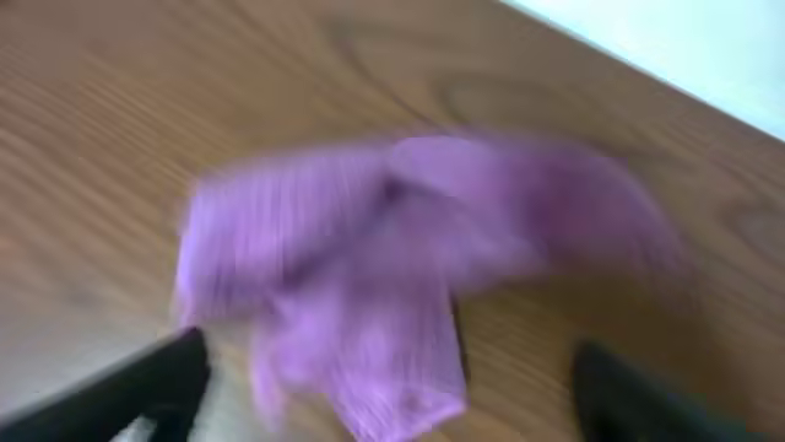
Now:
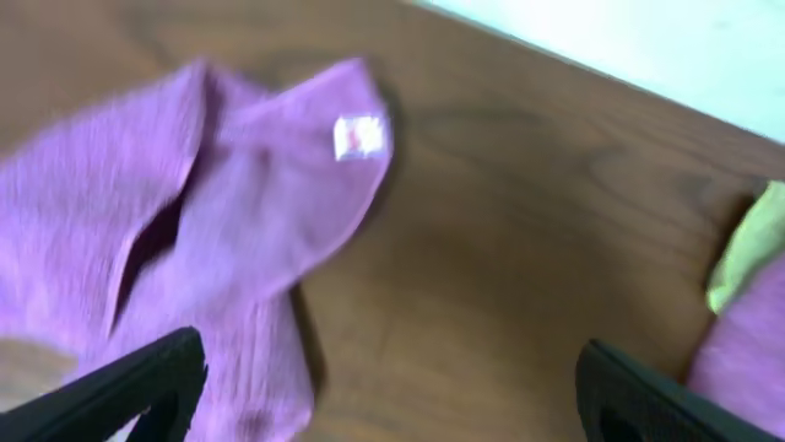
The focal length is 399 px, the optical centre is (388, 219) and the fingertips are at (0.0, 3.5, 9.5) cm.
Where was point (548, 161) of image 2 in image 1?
[693, 209]
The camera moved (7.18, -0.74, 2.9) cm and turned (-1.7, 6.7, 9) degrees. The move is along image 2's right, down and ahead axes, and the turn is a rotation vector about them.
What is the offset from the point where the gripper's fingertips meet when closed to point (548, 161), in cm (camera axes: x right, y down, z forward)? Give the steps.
Match in image 1: (693, 209)
Lens distortion: small
With the camera's turn undone = (693, 209) rotated by (1.7, -6.7, -9) degrees = (620, 158)
Shift in x = 620 - 548 = 72 px
Pixels from centre = 620 - 388 = 232 px
Depth = (focal length * move right - pixels from centre * move ahead) / shift = (399 * 7.18 - 232 * 2.9) / 72 = (2864.82 - 672.8) / 72 = 2192.02 / 72 = 30.4 cm
Right of the camera = (x - centre x) * depth / focal length = (548 - 388) * 30.4 / 399 = 12.2 cm
Down from the camera = (y - centre y) * depth / focal length = (161 - 219) * 30.4 / 399 = -4.4 cm
Offset = (right, down, depth) - fingertips = (12.2, -4.4, 30.4) - (0.0, 3.5, 9.5) = (12.2, -7.9, 20.9) cm
Would closing now pinch that exact spot? no
